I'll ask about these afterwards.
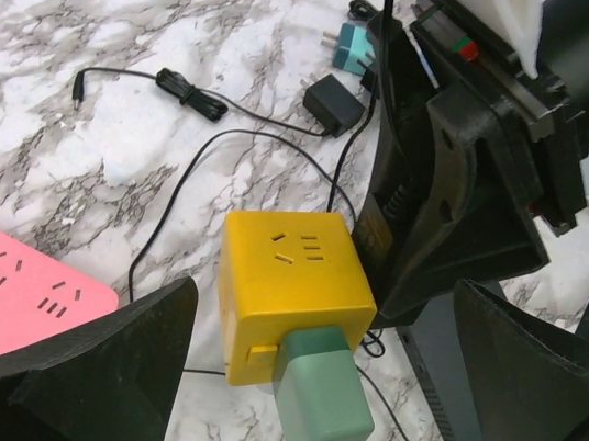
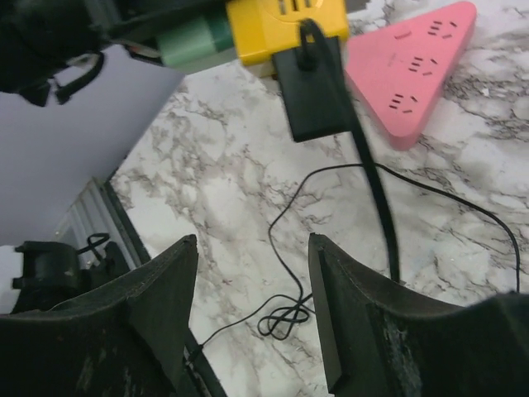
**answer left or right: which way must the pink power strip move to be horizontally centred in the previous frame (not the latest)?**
right

